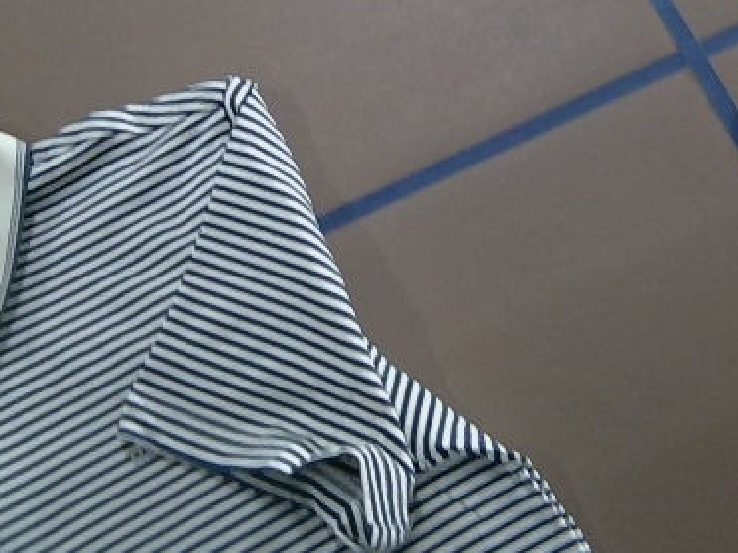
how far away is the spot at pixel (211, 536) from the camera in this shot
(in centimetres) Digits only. 42.5
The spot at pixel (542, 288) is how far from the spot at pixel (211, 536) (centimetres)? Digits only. 18.9
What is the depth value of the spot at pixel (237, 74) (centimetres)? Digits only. 47.9
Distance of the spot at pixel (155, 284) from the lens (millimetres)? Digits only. 459
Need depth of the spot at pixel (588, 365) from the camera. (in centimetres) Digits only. 41.9
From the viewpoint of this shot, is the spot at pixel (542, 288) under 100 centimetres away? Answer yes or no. Yes.
